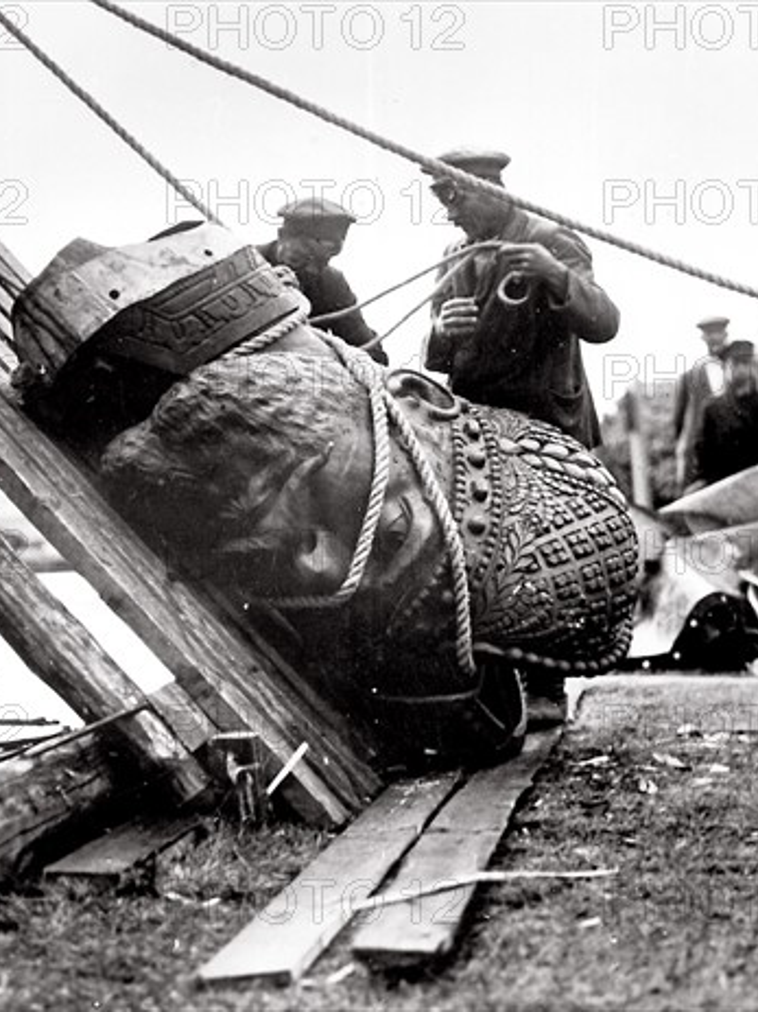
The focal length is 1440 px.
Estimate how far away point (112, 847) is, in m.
2.902
